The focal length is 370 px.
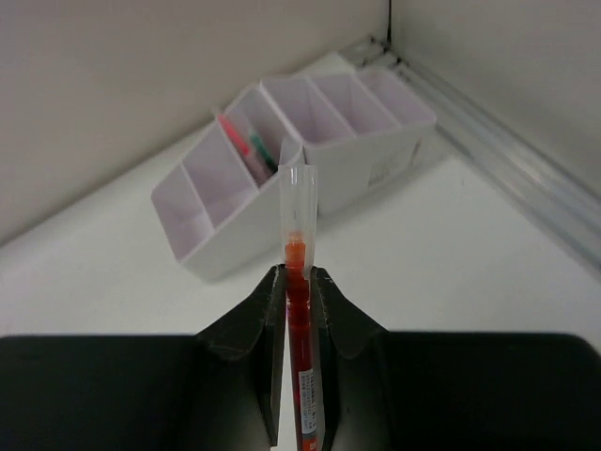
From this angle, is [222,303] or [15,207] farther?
[15,207]

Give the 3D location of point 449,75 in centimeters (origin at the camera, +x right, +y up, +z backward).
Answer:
(21.5, 20.9, -51.8)

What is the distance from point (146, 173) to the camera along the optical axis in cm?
48.5

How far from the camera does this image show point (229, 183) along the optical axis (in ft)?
1.381

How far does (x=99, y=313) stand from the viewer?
1.334 feet

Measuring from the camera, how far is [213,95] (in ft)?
1.580

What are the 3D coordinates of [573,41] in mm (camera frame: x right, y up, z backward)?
(272, 180, -361)

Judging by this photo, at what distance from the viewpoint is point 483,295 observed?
0.354m

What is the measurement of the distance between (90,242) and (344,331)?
452mm

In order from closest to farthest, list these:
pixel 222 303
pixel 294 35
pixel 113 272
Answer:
pixel 222 303
pixel 113 272
pixel 294 35

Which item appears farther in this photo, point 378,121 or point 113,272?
point 113,272

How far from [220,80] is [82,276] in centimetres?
29.2

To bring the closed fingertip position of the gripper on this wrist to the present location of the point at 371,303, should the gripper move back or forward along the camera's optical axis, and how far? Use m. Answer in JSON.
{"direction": "forward", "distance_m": 0.219}

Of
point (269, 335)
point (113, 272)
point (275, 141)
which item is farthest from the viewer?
point (113, 272)

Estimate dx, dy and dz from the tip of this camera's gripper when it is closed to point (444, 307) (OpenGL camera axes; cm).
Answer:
(14.2, -6.0, -20.6)

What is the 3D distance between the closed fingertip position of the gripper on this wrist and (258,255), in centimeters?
26.4

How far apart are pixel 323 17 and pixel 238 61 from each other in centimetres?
13.4

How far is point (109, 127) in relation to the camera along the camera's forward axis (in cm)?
43.3

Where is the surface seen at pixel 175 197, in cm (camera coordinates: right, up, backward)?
(-13.1, 2.8, -39.6)

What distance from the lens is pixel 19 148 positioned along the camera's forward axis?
1.286ft

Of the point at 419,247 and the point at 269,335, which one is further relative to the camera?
the point at 419,247

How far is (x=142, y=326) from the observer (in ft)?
1.290

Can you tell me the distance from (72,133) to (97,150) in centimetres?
3.6

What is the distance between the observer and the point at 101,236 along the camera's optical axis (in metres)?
0.452

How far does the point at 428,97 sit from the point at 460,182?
152 millimetres

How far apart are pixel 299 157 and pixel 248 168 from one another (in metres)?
0.079

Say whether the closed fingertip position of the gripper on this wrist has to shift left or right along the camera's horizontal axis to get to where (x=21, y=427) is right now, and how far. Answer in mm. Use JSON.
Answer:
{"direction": "left", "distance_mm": 22}
